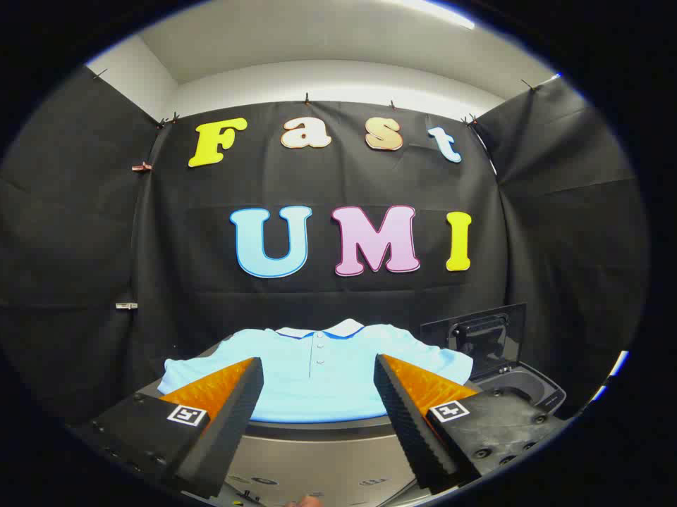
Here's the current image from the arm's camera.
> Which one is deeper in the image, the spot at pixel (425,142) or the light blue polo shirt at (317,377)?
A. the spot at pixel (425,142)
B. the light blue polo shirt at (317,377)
A. the spot at pixel (425,142)
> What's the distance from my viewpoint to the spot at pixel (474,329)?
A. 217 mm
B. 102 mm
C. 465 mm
C. 465 mm
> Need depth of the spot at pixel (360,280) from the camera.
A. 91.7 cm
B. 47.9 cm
A. 91.7 cm
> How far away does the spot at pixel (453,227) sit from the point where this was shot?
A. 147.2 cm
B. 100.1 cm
B. 100.1 cm
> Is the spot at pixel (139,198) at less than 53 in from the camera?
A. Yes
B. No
A. Yes
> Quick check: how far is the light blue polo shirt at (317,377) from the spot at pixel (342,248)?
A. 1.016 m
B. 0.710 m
B. 0.710 m
